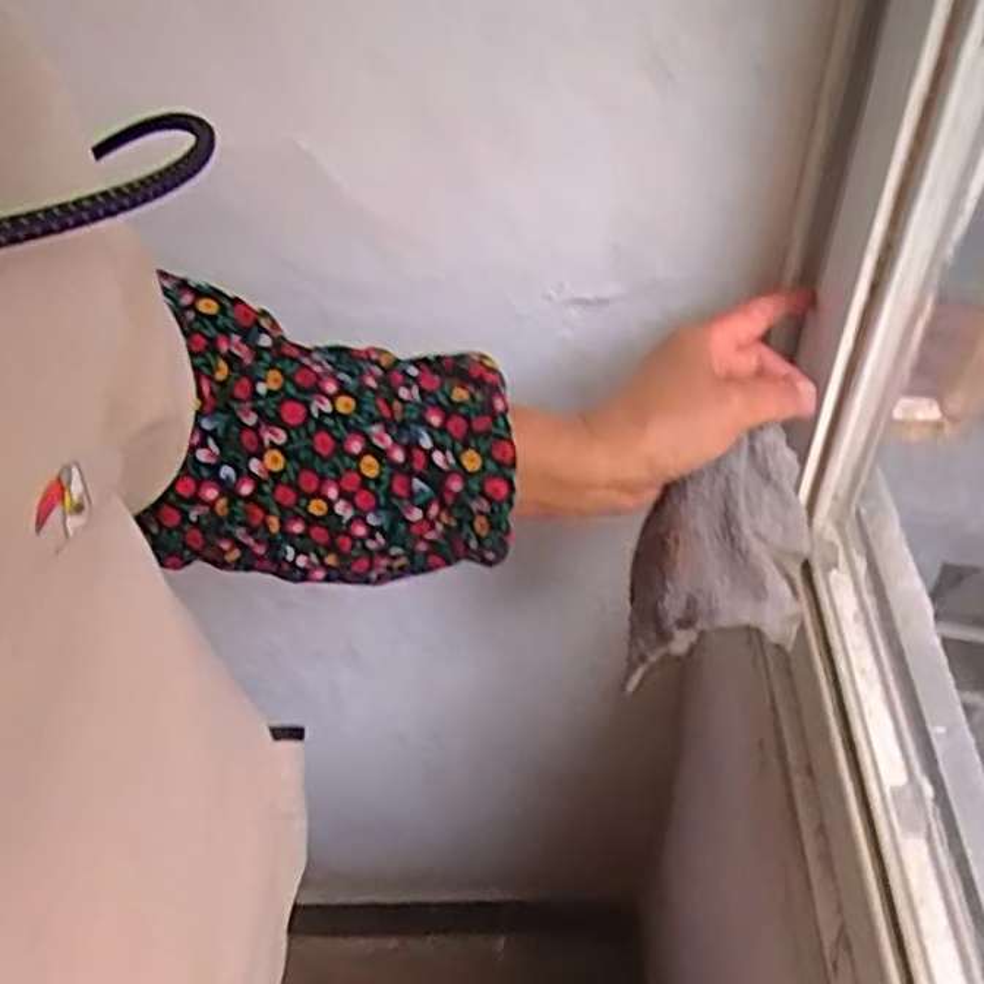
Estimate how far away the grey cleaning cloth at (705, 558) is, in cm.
44.8
